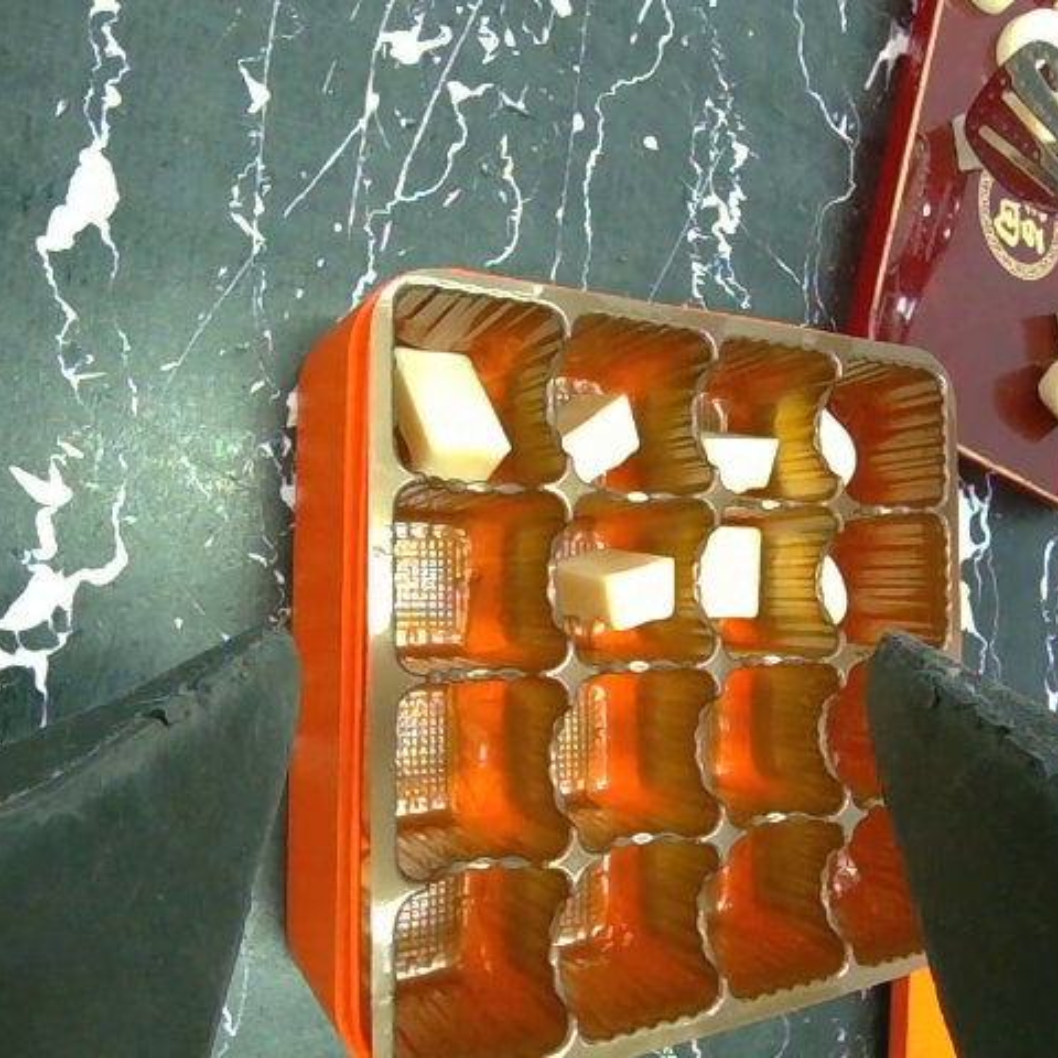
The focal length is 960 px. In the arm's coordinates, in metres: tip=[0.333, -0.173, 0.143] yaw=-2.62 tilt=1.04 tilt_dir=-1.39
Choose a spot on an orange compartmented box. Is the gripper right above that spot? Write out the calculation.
Orange compartmented box: at (607, 821)
Spot straight below the gripper: (350, 630)
Offset right in the image ≈ 0.057 m
Offset up in the image ≈ -0.049 m
Image right, in the arm's axes = (cos(yaw), sin(yaw)) = (cos(-2.62), sin(-2.62)) = (-0.867, -0.498)
Image up, in the arm's axes = (-sin(yaw), cos(yaw)) = (0.498, -0.867)
Move = offset right × image right + offset up × image up = 0.057 × (-0.867, -0.498) + (-0.049) × (0.498, -0.867) = (-0.074, 0.014) m
Goal = tip + move = (0.333, -0.173) + (-0.074, 0.014) = (0.259, -0.159) m
Distance to move = √((-0.074)² + 0.014²) = 0.075 m
Lined up (within 0.02 m)? 0.075 ≥ 0.02, so no
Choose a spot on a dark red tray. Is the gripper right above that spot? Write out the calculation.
Dark red tray: at (964, 285)
Spot straight below the gripper: (350, 630)
Offset right in the image ≈ 0.240 m
Offset up in the image ≈ 0.134 m
Image right, in the arm's axes = (cos(yaw), sin(yaw)) = (cos(-2.62), sin(-2.62)) = (-0.867, -0.498)
Image up, in the arm's axes = (-sin(yaw), cos(yaw)) = (0.498, -0.867)
Move = offset right × image right + offset up × image up = 0.240 × (-0.867, -0.498) + 0.134 × (0.498, -0.867) = (-0.141, -0.236) m
Goal = tip + move = (0.333, -0.173) + (-0.141, -0.236) = (0.192, -0.409) m
Distance to move = √((-0.141)² + (-0.236)²) = 0.275 m
Lined up (within 0.02 m)? 0.275 ≥ 0.02, so no
